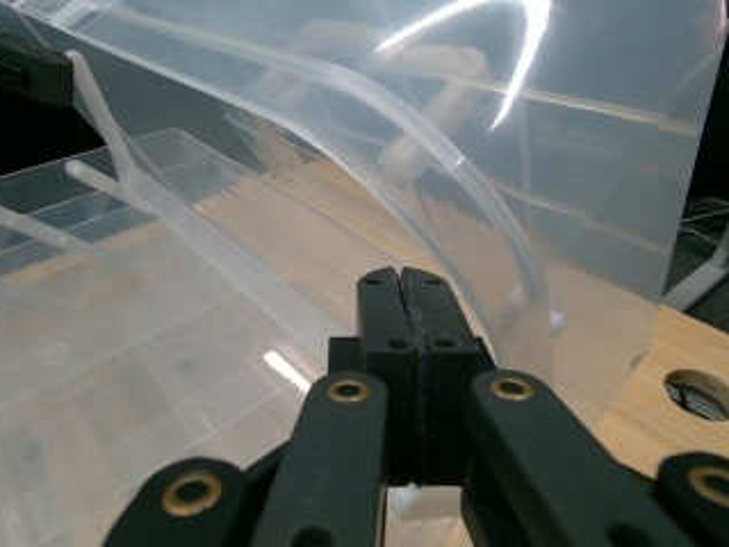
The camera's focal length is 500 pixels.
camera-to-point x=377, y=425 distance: 0.06 metres.
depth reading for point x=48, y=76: 0.26 metres.
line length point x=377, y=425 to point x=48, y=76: 0.29 metres.
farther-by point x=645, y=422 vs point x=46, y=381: 0.06 metres.
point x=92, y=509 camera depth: 0.25 metres.
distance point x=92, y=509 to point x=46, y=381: 0.09 metres.
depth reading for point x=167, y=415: 0.29 metres.
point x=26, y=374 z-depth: 0.30 metres.
